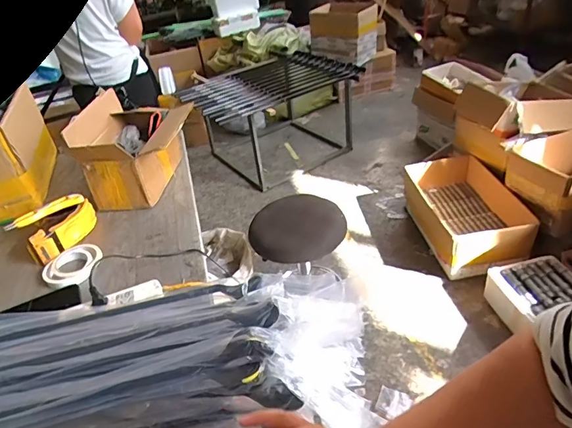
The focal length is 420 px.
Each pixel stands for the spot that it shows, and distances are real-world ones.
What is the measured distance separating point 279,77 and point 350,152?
1.761 ft

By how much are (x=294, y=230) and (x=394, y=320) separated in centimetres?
60.6

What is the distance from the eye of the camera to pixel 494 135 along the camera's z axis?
1.45m

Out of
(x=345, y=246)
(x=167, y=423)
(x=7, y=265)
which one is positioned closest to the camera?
(x=167, y=423)

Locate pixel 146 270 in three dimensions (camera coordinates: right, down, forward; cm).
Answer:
(-26.4, 10.8, 79.6)

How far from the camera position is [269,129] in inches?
94.59

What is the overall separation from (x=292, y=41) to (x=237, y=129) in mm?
573

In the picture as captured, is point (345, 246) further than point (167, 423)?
Yes

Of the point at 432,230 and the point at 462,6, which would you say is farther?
the point at 462,6

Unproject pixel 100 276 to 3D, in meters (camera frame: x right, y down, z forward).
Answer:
(-0.350, 0.119, 0.793)

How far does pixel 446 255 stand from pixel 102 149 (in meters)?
1.22

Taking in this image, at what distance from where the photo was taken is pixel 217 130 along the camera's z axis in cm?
236.9

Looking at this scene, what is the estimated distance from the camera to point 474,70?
60.37 inches

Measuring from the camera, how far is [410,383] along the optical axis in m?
1.32

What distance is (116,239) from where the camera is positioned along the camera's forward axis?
0.89 meters

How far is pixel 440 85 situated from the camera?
1708 millimetres

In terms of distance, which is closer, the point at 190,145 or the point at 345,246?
the point at 345,246

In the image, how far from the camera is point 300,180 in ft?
6.89

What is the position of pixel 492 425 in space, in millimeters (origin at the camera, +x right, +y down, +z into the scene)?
(168, 173, 343)

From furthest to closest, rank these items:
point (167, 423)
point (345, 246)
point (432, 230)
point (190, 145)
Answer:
point (190, 145) > point (345, 246) > point (432, 230) > point (167, 423)

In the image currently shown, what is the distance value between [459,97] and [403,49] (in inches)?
41.89

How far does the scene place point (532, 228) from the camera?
1355 mm

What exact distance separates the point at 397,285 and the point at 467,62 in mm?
870
